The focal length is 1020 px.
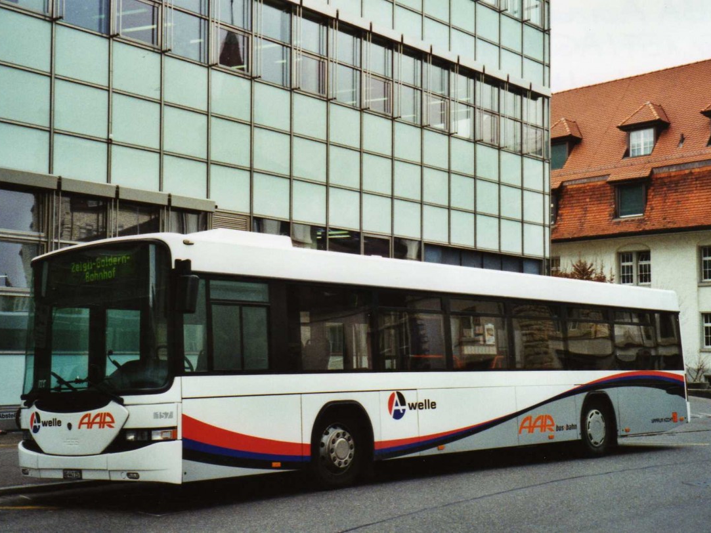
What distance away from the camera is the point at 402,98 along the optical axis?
91.7 ft

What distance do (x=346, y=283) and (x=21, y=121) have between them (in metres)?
9.97

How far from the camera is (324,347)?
465 inches

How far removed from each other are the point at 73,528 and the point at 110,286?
8.13 ft

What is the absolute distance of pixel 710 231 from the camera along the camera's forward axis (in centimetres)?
4633

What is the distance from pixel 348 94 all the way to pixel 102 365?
17.3m

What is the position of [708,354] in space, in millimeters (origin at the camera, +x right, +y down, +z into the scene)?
(15713, 3899, 45483)

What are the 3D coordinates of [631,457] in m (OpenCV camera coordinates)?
(4.34, 3.01, 16.06)

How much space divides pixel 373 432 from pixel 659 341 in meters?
7.58

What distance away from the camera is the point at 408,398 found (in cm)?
1277

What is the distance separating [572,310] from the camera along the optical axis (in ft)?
52.2

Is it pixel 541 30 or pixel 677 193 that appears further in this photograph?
pixel 677 193

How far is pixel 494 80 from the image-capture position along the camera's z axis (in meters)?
30.9

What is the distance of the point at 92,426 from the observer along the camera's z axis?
9968mm

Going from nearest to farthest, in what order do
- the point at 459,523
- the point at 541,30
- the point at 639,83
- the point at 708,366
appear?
the point at 459,523 < the point at 541,30 < the point at 708,366 < the point at 639,83

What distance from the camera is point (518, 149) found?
31.8m

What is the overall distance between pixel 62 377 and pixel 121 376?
0.85m

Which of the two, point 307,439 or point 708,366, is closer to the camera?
point 307,439

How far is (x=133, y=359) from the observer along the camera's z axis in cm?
996

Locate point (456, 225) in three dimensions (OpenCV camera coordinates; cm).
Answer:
(290, -118, 2923)

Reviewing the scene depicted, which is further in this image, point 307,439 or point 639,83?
point 639,83

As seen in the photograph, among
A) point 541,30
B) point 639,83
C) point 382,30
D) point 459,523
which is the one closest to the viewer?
point 459,523

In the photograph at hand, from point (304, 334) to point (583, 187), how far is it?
4121 centimetres
